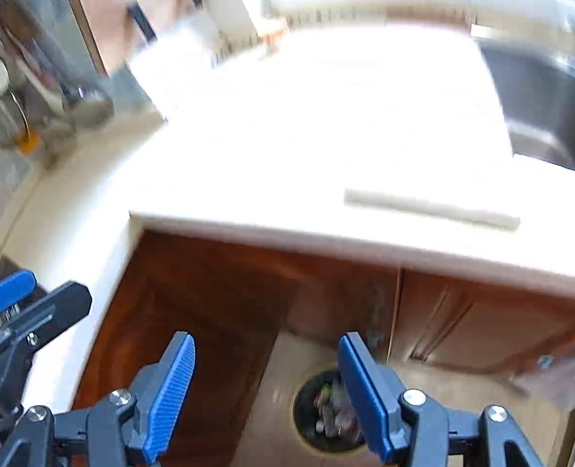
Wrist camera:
What is the distance between the camera and the spot at pixel column 242, row 226? A rough figure will do.
=> Around 12 inches.
How far is the spot at pixel column 347, row 143 from me, looking through this camera? A rough figure will do.
=> Around 12 inches.
Could you check which is nearer to the camera, the spot at pixel column 380, row 19 or the spot at pixel column 62, row 38?
=> The spot at pixel column 62, row 38.
Is the spot at pixel column 207, row 10 further back in the scene than the spot at pixel column 464, row 323?
=> Yes.
Can you tell if the spot at pixel column 316, row 312 is more than 10 inches away from the camera?
=> Yes.
